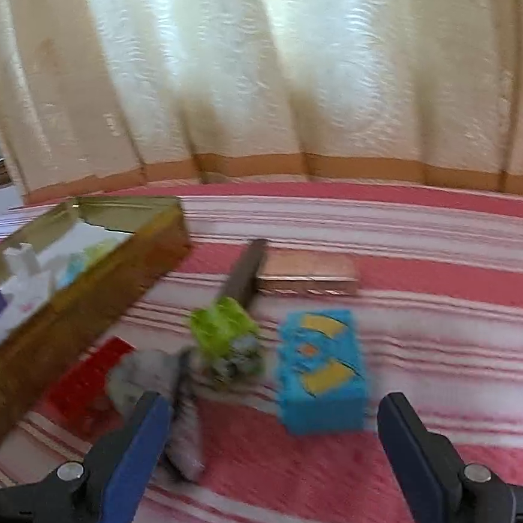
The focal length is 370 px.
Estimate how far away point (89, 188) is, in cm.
55.8
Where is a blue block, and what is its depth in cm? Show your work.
Pixel: (322, 384)
Endpoints: (276, 374), (363, 368)
Apparent size = √((363 − 276)² + (374 − 368)²) = 87 px
Actual size ≈ 4.2 cm
Distance = focal length × actual size ÷ apparent size = 370 × 4.2 ÷ 87 = 17.9 cm
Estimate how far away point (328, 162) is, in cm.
45.2
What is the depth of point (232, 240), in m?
0.35
